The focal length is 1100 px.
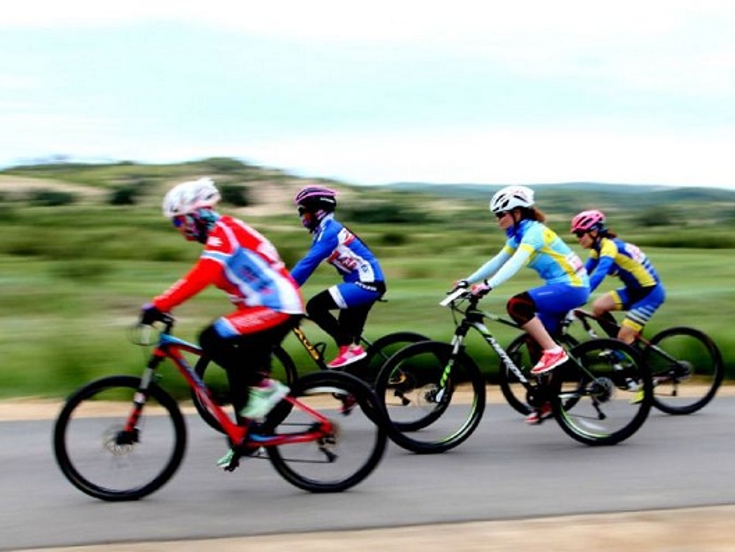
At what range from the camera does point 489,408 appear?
10.4m

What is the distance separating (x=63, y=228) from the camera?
34.2 m

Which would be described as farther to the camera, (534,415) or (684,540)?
(534,415)

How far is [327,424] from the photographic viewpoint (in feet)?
23.5

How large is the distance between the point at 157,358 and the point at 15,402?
4.55m

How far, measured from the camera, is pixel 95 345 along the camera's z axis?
41.5 ft

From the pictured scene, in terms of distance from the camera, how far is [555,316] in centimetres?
898

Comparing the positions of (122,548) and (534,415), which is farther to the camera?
(534,415)

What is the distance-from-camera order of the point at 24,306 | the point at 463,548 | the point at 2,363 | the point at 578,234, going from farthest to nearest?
the point at 24,306 > the point at 2,363 > the point at 578,234 > the point at 463,548

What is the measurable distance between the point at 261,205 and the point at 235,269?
6503cm

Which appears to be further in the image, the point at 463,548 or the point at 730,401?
the point at 730,401

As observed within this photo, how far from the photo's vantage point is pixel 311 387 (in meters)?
7.03

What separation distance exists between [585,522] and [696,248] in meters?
38.3

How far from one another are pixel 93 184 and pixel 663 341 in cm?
7132

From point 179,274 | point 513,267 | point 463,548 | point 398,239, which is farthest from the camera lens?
point 398,239

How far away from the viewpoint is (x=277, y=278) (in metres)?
6.97

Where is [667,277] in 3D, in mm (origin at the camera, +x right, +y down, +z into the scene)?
(7395, 34, 27220)

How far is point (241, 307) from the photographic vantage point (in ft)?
23.2

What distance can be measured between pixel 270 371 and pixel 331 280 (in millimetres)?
16864

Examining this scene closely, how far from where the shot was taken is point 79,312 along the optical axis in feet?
57.9

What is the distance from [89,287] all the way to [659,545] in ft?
54.6

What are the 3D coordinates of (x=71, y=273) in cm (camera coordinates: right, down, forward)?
(-624, -6, 2324)

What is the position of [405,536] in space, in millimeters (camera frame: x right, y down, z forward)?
(210, 1454, 6177)
